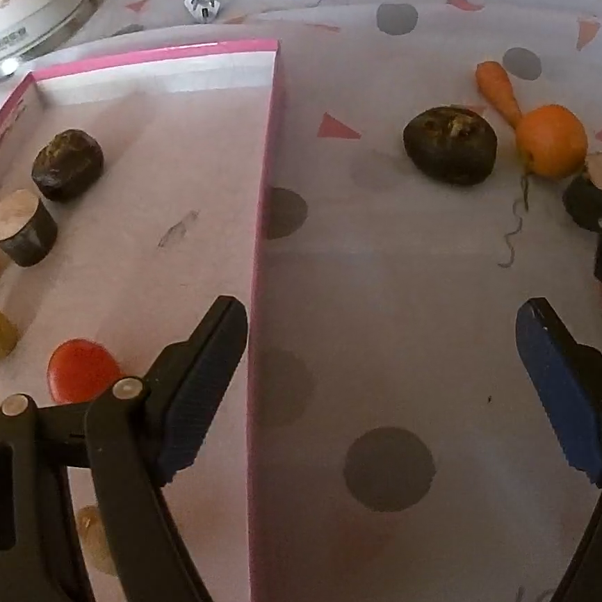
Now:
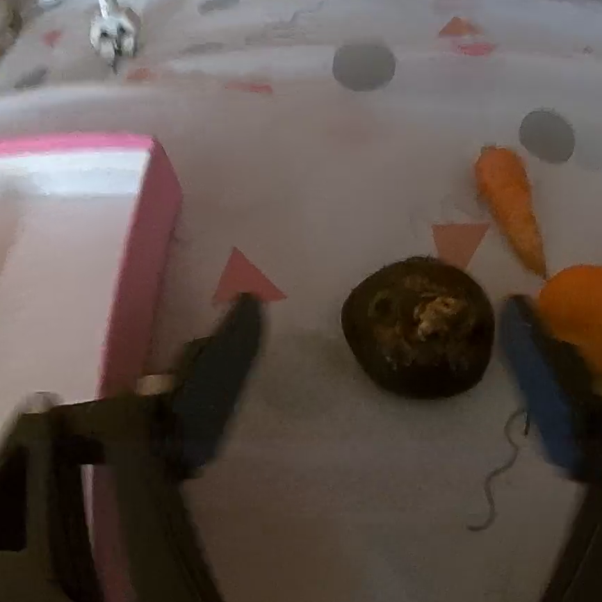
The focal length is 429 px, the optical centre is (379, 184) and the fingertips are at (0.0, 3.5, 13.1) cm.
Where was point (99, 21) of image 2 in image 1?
out of view
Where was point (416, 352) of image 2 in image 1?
[452, 141]
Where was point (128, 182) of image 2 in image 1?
[253, 75]
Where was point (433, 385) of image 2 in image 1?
[464, 172]
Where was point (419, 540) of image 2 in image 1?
[467, 269]
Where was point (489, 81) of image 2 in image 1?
[481, 26]
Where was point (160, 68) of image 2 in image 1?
[250, 18]
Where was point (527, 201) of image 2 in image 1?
[510, 89]
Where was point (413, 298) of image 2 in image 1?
[447, 119]
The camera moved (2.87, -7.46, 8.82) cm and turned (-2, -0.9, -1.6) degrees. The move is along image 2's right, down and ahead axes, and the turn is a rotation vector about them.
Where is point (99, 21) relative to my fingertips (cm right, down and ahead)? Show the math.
Same point in image 1: out of view, so can't triangulate
Depth by eye ≈ 20.6 cm
Right of the camera ≈ -17.1 cm
Down from the camera ≈ -9.9 cm
From the fingertips = (right, down, depth) − fingertips = (-17.1, -9.9, 20.6) − (0.0, 3.5, 13.1) = (-17.1, -13.4, 7.5) cm
Would closing now pinch that exact spot? no
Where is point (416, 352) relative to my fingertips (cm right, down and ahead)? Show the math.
Same point in image 1: (452, 141)
Lens distortion: small
Without the rotation = (452, 141) rotated by (2, 0.9, 1.6) degrees = (461, 128)
Disparity in y = 128 − 352 = -224 px
Pixels from centre = 128 − 184 = -56 px
Depth = (focal length × move down − pixels from centre × move ahead) ÷ disparity = (429 × (-7.46) − (-56) × 8.82) ÷ (-224) = (-3200.34 − (-493.92)) ÷ (-224) = -2706.42 ÷ (-224) = 12.1 cm
Right of the camera ≈ 1.1 cm
Down from the camera ≈ 5.0 cm
From the fingertips = (right, down, depth) − fingertips = (1.1, 5.0, 12.1) − (0.0, 3.5, 13.1) = (1.1, 1.5, -1.0) cm
Would closing now pinch that exact spot? maybe
